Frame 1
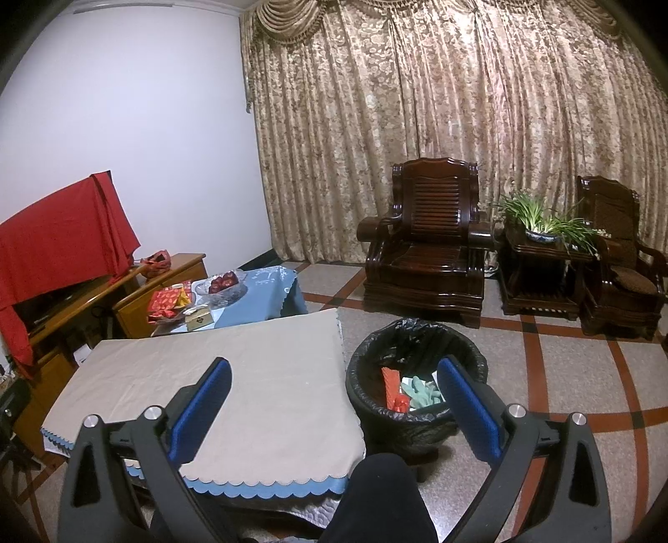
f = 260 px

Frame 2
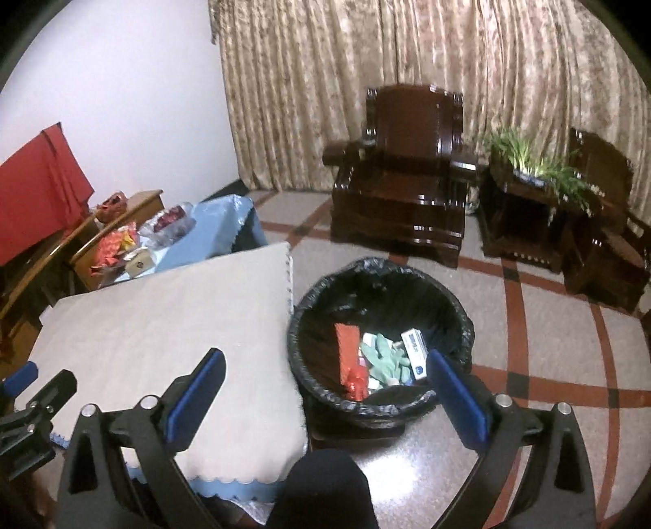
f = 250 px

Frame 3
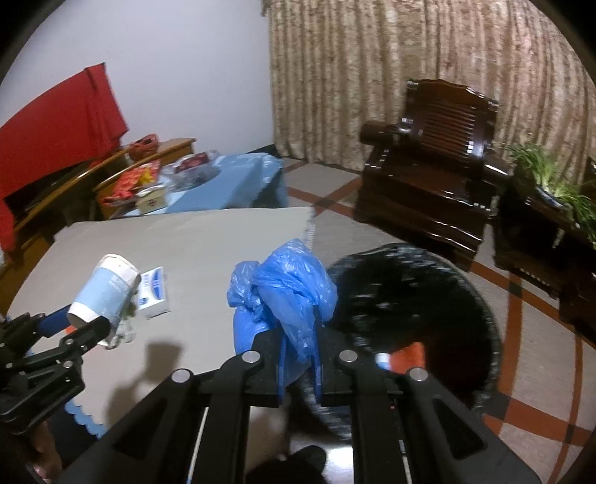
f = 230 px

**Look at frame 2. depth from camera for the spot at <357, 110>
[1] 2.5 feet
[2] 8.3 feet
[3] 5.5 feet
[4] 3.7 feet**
3

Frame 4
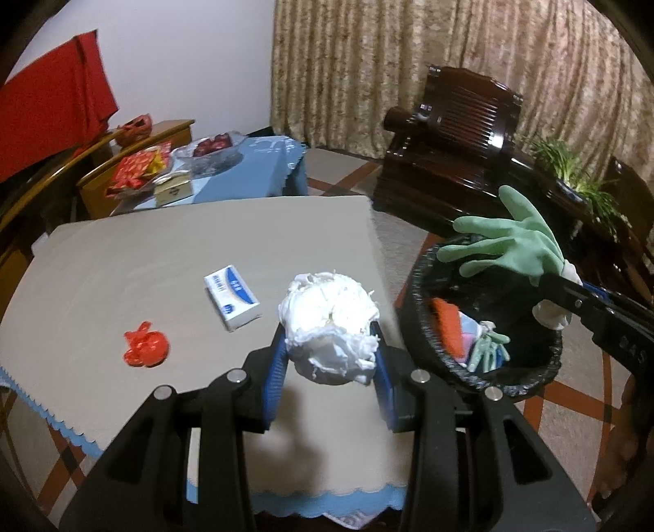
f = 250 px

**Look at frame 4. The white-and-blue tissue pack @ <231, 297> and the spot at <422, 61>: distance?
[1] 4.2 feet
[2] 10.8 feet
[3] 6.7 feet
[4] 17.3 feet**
3

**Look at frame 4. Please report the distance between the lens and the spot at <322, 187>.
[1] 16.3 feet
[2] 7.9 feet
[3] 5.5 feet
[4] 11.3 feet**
3

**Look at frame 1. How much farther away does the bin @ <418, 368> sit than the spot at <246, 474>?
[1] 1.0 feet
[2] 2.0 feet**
1

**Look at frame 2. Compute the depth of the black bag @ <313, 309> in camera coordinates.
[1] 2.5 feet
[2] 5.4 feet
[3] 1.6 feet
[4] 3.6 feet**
3

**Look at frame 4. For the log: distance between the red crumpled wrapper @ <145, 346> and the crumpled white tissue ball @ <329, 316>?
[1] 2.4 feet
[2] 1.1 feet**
2

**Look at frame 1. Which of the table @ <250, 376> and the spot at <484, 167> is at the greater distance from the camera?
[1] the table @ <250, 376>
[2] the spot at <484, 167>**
2

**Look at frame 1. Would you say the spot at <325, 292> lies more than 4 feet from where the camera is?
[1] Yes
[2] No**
1

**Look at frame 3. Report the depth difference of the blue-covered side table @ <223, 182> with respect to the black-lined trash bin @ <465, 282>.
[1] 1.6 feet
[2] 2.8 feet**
1

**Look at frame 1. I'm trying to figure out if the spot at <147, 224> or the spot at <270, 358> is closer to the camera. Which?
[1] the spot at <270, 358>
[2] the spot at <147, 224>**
1

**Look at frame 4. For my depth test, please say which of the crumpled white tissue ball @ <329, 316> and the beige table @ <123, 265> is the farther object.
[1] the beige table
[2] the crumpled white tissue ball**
1

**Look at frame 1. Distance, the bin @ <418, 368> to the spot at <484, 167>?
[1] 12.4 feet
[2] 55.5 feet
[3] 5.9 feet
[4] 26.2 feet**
3

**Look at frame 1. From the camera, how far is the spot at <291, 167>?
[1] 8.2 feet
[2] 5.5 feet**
1

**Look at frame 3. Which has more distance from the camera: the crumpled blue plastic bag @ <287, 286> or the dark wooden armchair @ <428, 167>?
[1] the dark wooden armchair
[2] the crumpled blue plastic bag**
1

